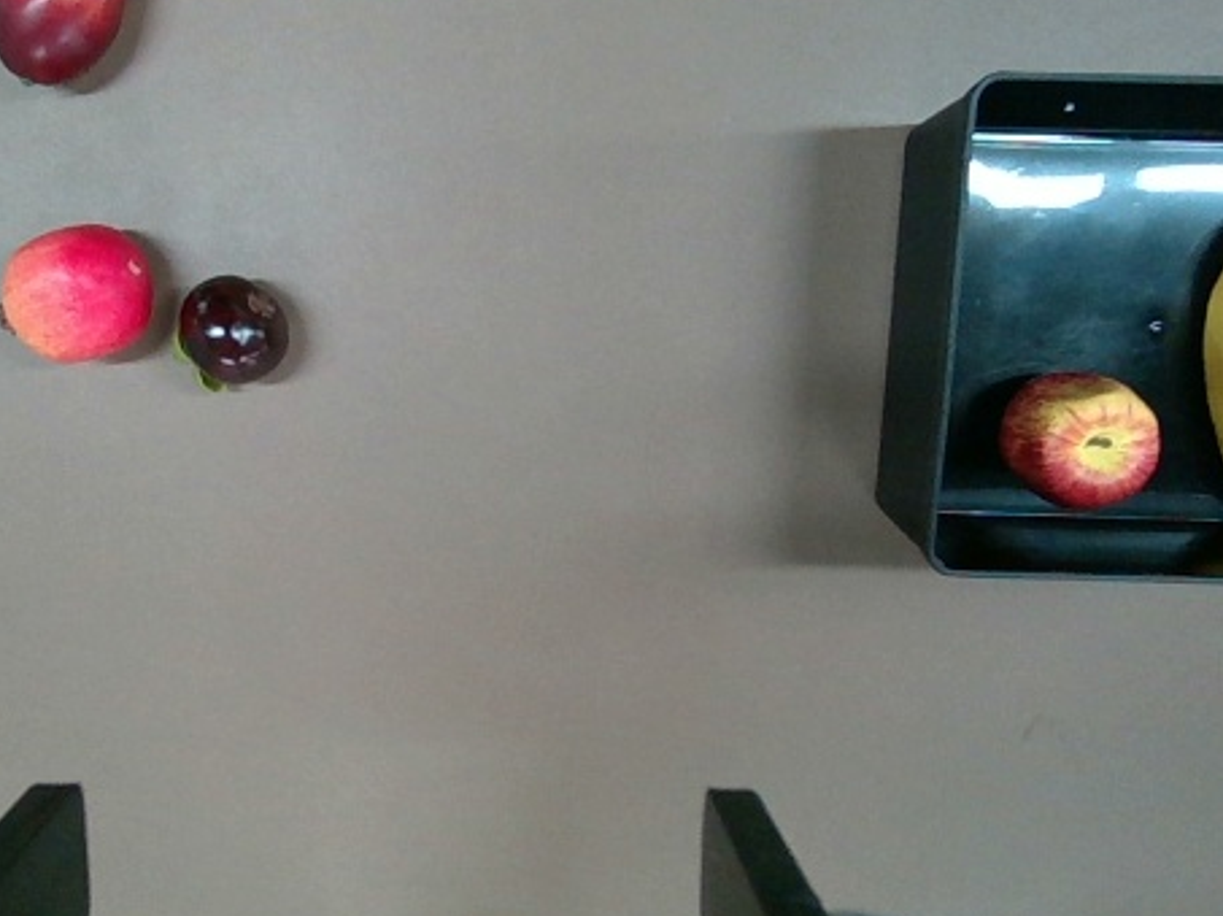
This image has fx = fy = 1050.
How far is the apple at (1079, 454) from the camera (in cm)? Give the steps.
Actual size ≈ 7.3 cm
Edges: (1079, 371), (1079, 509)
Size in the image = 509 - 371 = 138 px
Depth = focal length × actual size / size in the image = 1050 × 7.3 / 138 = 55.5 cm
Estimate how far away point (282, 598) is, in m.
0.64
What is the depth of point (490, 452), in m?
0.62
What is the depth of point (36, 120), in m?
0.60
